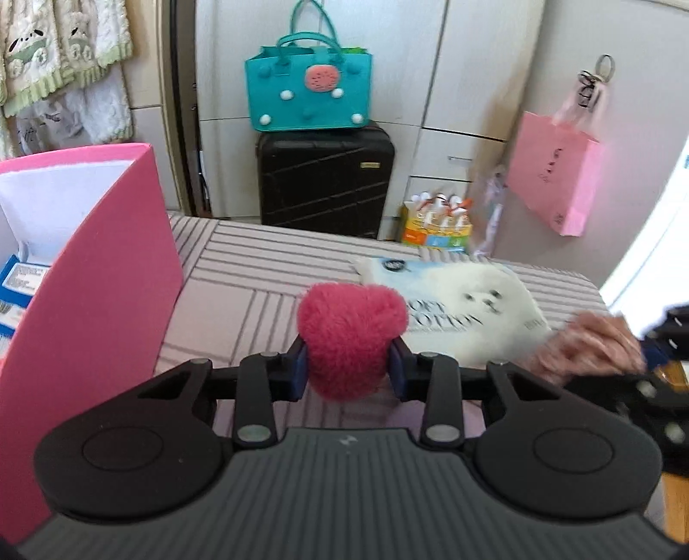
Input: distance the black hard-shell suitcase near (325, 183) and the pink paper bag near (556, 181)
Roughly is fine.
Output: Roughly 60 centimeters.
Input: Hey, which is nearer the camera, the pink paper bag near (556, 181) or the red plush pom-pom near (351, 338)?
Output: The red plush pom-pom is closer.
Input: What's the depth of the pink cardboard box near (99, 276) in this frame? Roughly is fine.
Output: About 11 centimeters from the camera.
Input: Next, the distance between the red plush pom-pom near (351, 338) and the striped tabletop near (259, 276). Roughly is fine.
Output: That's roughly 12 centimeters.
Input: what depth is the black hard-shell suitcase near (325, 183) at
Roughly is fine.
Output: 80 centimeters or so.
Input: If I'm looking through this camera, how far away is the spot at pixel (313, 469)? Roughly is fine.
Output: It's about 5 centimeters away.
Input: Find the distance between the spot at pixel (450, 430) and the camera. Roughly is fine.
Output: About 6 centimeters.
